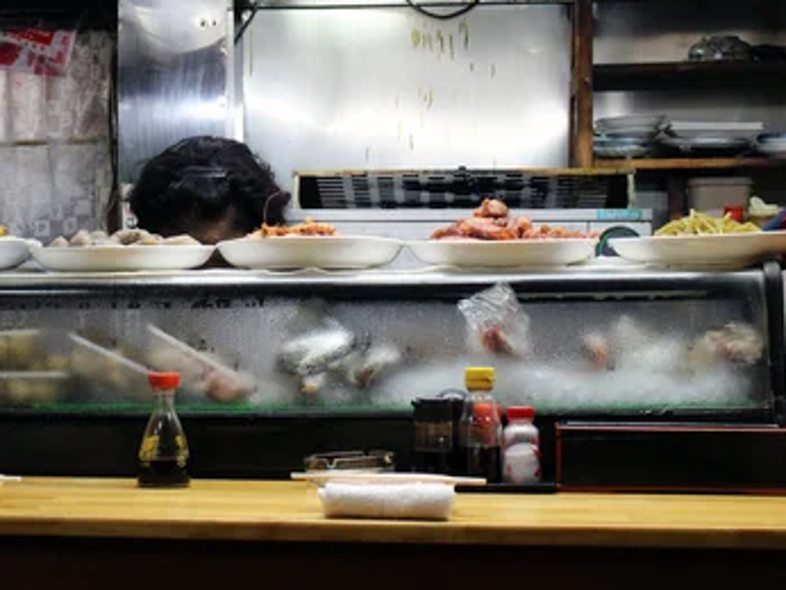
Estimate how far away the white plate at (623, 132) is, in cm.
720.1
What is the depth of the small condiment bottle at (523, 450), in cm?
323.6
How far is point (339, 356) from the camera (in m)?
3.52
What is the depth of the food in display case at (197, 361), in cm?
357.0
